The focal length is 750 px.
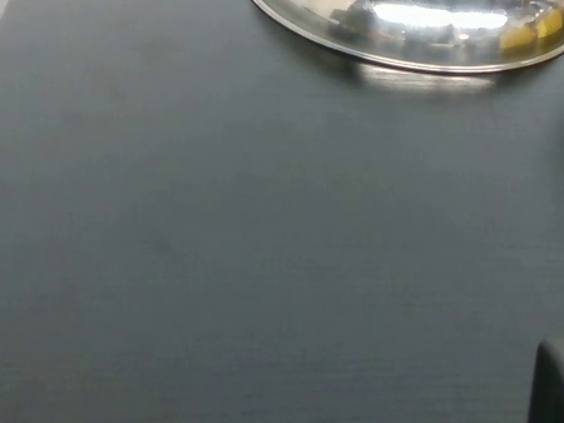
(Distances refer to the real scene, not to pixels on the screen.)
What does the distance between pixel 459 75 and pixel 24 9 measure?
25.3 centimetres

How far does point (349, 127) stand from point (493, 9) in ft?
0.407

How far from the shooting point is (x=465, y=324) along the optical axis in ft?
0.931

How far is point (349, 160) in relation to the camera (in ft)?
1.167

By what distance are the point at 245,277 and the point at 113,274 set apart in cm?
5.0

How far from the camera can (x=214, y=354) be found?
10.46 inches

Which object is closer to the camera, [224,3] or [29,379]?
[29,379]

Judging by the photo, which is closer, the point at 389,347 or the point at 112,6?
the point at 389,347

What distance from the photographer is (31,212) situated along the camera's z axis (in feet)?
1.030

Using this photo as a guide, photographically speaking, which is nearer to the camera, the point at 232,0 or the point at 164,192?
the point at 164,192

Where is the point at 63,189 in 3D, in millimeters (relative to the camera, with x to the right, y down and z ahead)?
(-93, -9, 326)

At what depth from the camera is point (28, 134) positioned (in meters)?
0.353

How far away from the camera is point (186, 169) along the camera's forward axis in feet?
1.123

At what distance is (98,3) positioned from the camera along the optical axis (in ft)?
1.498

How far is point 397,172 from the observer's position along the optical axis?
352 mm

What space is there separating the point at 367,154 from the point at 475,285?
90 millimetres

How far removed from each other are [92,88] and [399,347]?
0.210 meters

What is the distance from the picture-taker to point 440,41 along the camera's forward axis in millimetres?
422

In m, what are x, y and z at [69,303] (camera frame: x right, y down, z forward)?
(-0.077, 0.034, 0.279)

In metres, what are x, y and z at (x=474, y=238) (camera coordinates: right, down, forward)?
(0.082, 0.011, 0.321)

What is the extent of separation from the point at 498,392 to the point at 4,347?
0.170m
